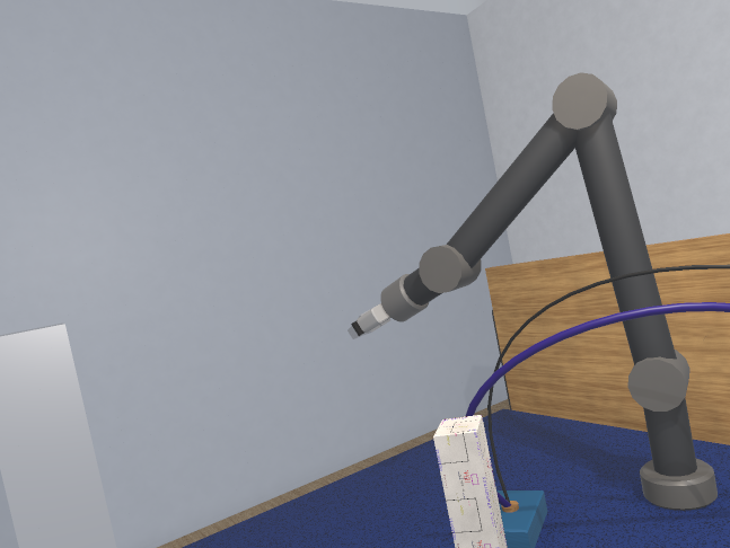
1. Depth to pixel (x=459, y=493), please.
Roughly 48.0 cm.
2. The box near (x=476, y=522) — depth?
Roughly 47.8 cm.
3. Camera-wise, pixel (x=133, y=482) or pixel (x=579, y=460), which is closer?
Pixel (x=579, y=460).
4. Is it the case that pixel (x=462, y=445) lies farther from the camera than pixel (x=176, y=436)? True or false?
False.
5. How far does pixel (x=80, y=541) lie from the point of view of this shot?
Roughly 157.6 cm.
6. Pixel (x=96, y=279) is how far from the camera?
Roughly 245.0 cm.
7. Pixel (x=176, y=436) to the box near (x=476, y=522), how far?
Roughly 232.8 cm.
